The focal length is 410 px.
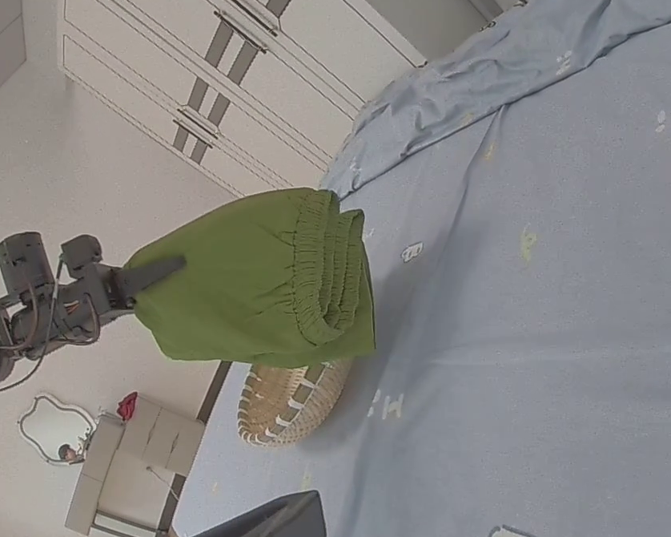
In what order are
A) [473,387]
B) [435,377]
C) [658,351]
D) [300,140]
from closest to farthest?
1. [658,351]
2. [473,387]
3. [435,377]
4. [300,140]

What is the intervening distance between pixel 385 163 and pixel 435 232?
0.411 meters

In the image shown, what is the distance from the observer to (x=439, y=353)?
424mm

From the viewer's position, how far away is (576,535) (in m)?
0.197

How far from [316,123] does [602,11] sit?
1401 millimetres

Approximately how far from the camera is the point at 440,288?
1.606 feet

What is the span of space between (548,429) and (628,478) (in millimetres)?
75

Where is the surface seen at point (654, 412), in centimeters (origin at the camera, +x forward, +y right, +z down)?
(19.2, 18.8, 9.0)

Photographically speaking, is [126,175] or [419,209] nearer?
[419,209]

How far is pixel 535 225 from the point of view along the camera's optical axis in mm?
399

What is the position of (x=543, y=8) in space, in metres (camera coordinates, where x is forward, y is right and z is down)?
(0.614, 0.331, -0.480)

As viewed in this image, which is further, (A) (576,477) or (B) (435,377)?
(B) (435,377)

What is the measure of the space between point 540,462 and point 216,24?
177.2cm

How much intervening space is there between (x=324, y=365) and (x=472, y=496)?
242 mm

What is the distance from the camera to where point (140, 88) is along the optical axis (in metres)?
2.089

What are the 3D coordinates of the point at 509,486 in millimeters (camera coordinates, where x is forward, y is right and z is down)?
(263, 118, 162)

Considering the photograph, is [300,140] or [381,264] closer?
[381,264]

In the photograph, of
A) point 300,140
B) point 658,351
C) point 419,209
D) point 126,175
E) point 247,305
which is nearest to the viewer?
point 658,351

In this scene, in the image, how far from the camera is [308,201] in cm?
47.4

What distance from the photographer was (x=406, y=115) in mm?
886

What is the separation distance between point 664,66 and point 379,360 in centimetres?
49.9

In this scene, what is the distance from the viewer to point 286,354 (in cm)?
46.9

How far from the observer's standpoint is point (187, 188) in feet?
8.470
